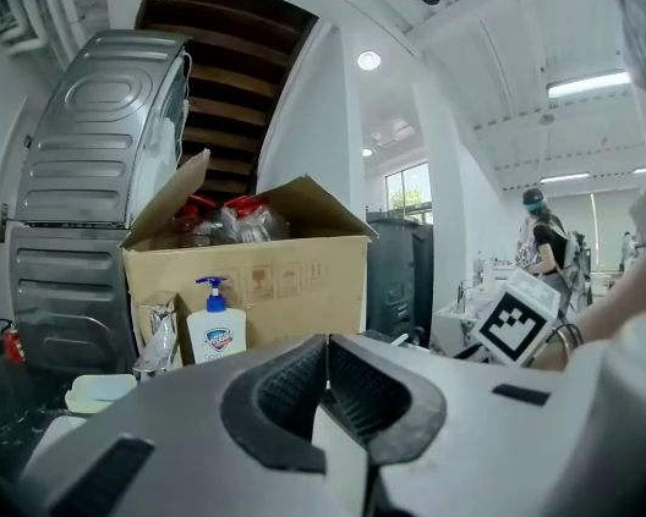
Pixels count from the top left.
Depth to the point at 438,248, please. [cm] Return JSON.

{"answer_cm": 120.7}

From the viewpoint of this shot, is the point at 393,322 under 71 centimetres away? Return JSON.

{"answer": false}

What's the z-distance of the point at 169,315 from the camera? [cm] Return JSON.

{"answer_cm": 22.6}

